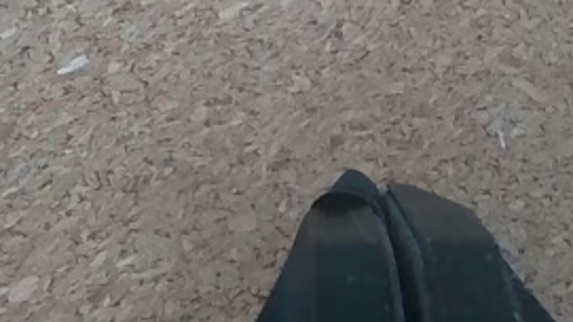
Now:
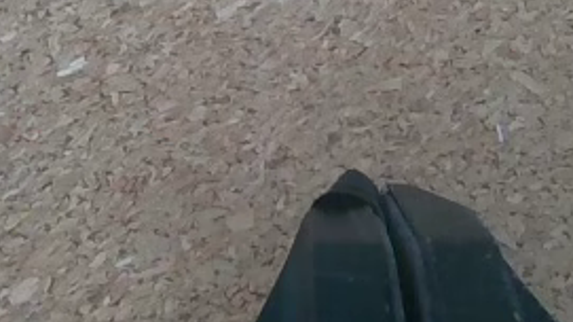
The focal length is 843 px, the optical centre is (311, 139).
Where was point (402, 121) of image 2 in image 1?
[405, 126]
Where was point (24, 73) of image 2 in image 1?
[24, 70]
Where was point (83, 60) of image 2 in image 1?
[84, 58]
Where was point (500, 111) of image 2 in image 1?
[501, 117]
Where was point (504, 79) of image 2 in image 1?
[506, 86]
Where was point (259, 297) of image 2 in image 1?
[260, 299]
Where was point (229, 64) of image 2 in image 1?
[231, 65]
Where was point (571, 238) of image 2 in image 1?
out of view
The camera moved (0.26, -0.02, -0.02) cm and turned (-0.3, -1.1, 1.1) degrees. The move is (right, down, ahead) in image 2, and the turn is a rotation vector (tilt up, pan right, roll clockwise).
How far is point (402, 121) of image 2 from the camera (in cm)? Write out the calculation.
In image 1: (405, 126)
Lens distortion: small
Corrected for the turn = (405, 126) rotated by (0.3, 1.1, -1.1) degrees = (421, 120)
Disparity in x = 421 - 402 = 19 px
Pixels from centre = 421 - 311 = 110 px
Depth = (focal length * move right - pixels from centre * move ahead) / disparity = (843 * 0.26 - 110 * (-0.02)) / 19 = (219.18 - (-2.2)) / 19 = 221.38 / 19 = 11.7 cm
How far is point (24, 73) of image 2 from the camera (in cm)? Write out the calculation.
In image 1: (24, 70)
Lens distortion: small
Corrected for the turn = (24, 70) rotated by (0.3, 1.1, -1.1) degrees = (41, 71)
Disparity in x = 41 - 24 = 17 px
Pixels from centre = 41 - 311 = -270 px
Depth = (focal length * move right - pixels from centre * move ahead) / disparity = (843 * 0.26 - (-270) * (-0.02)) / 17 = (219.18 - 5.4) / 17 = 213.78 / 17 = 12.6 cm
